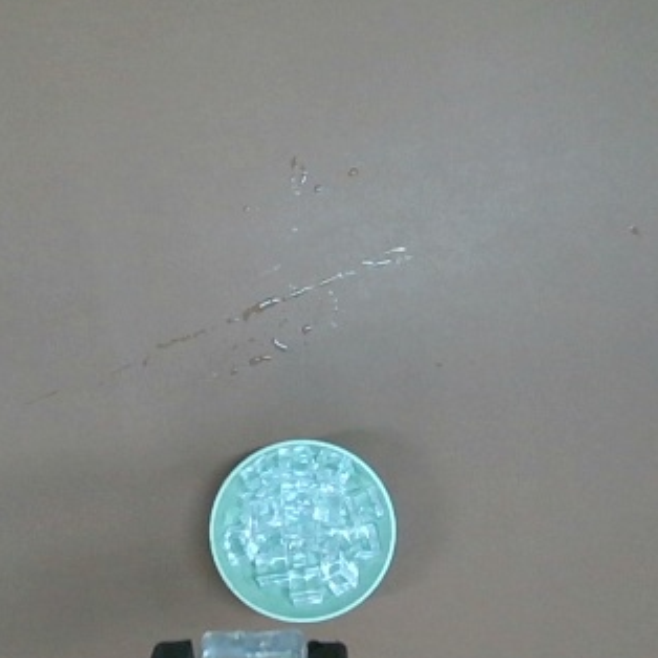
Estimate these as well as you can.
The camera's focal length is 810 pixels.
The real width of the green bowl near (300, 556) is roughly 13 cm.
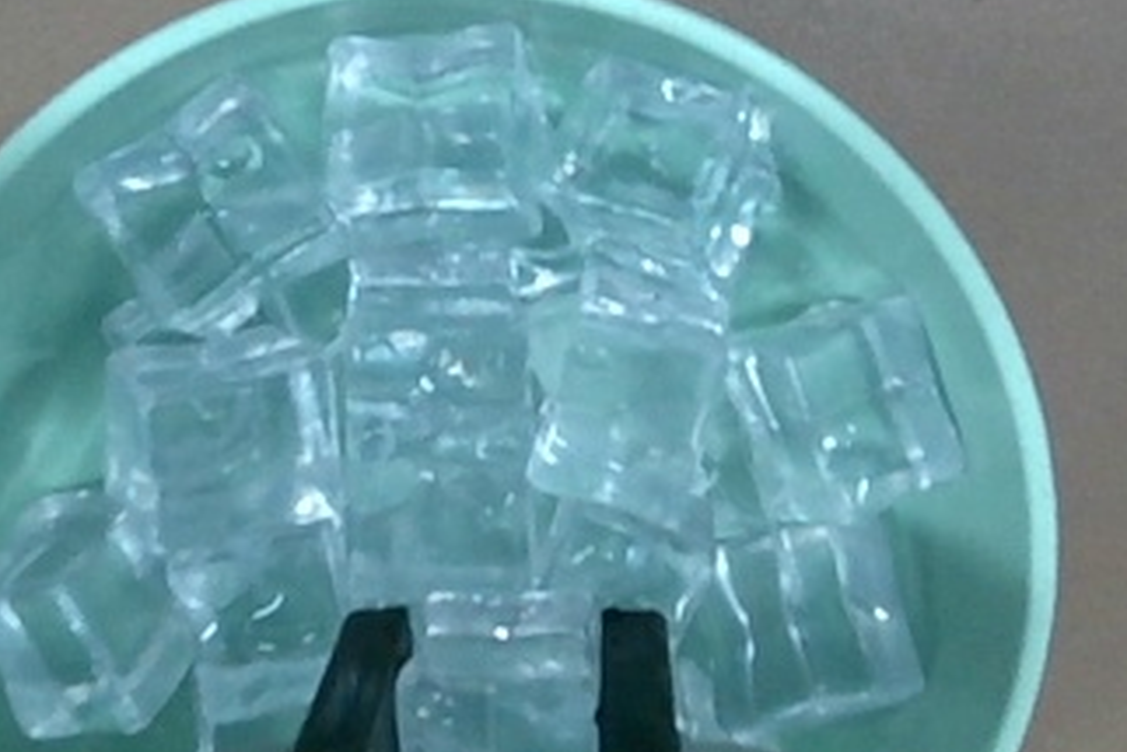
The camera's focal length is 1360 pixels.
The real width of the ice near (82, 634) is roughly 2 cm.
